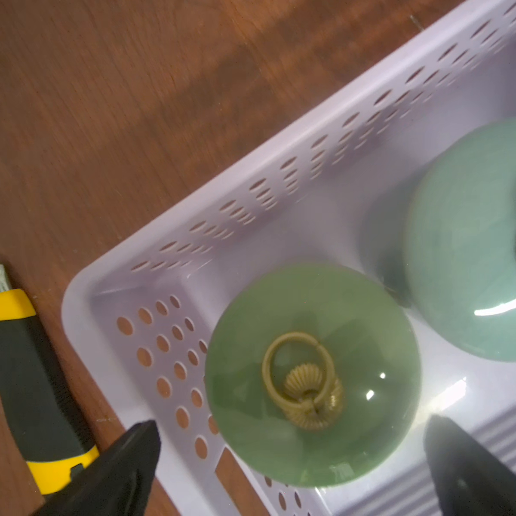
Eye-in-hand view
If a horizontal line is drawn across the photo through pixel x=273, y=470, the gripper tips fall above it.
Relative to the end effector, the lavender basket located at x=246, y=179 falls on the left.
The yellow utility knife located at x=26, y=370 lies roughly 19.5 cm from the fingertips.
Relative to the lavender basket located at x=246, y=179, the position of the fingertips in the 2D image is lower.
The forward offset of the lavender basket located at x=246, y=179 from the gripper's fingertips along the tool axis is 4.8 cm.
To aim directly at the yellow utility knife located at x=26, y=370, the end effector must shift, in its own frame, down.
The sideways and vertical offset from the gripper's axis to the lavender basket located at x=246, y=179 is 1.9 cm to the left and 6.5 cm up.
